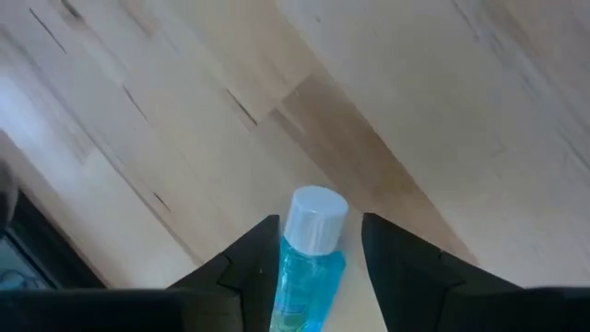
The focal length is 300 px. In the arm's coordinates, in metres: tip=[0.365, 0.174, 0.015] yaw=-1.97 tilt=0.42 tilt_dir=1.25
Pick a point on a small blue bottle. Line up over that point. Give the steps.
Small blue bottle: pixel (306, 268)
Where the gripper would land: (331, 210)
Offset right in the image ~ -0.008 m
Offset up in the image ~ -0.027 m
Image right, in the arm's axes = (cos(yaw), sin(yaw)) = (cos(-1.97), sin(-1.97)) = (-0.389, -0.921)
Image up, in the arm's axes = (-sin(yaw), cos(yaw)) = (0.921, -0.389)
Move = offset right * image right + offset up * image up = -0.008 * (-0.389, -0.921) + (-0.027) * (0.921, -0.389) = (-0.022, 0.018) m
Target = tip + move = (0.365, 0.174) + (-0.022, 0.018) = (0.343, 0.192) m
Length of the move = sqrt((-0.022)**2 + 0.018**2) = 0.028 m
Lined up before the move (within 0.02 m)? 0.028 >= 0.02, so no
